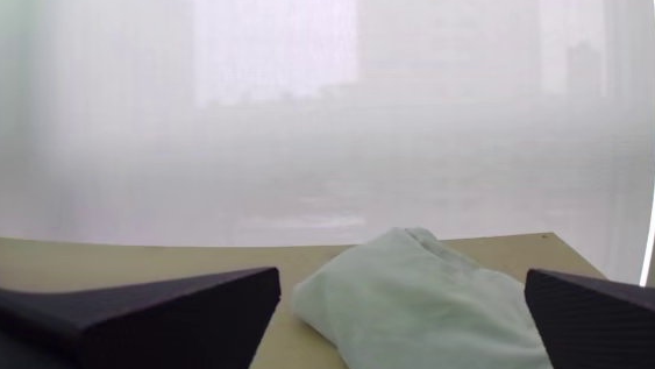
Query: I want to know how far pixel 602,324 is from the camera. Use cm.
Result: About 5.9 centimeters.
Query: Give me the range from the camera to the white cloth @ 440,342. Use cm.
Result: About 25.9 centimeters.
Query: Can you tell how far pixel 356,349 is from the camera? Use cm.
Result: About 29.1 centimeters.
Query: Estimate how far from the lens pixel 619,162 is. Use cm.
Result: About 60.1 centimeters.
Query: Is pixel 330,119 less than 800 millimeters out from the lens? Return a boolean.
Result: True
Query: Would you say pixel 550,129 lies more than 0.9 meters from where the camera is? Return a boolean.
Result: False
